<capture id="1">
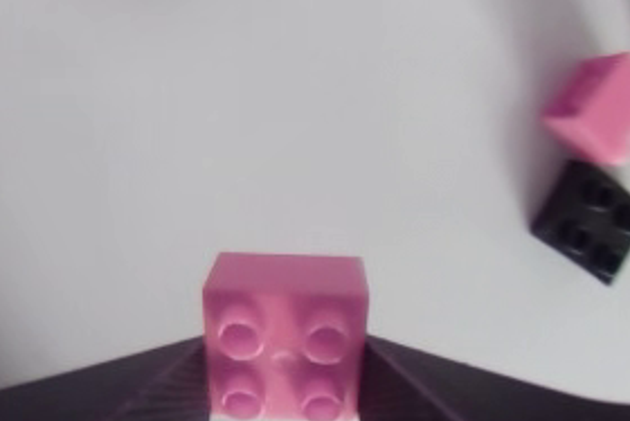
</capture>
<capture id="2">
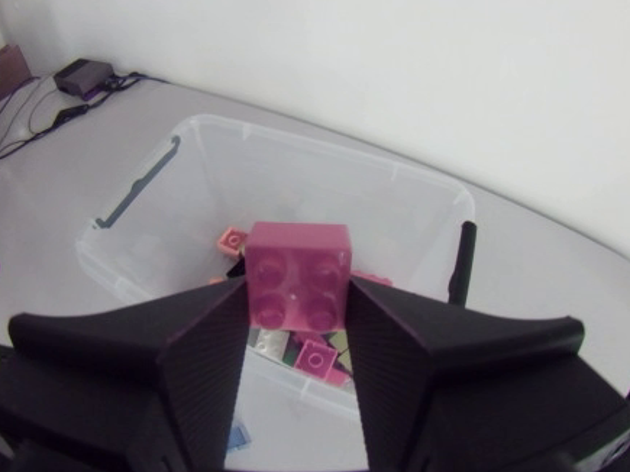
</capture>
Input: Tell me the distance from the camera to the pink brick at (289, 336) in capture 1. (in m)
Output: 0.09
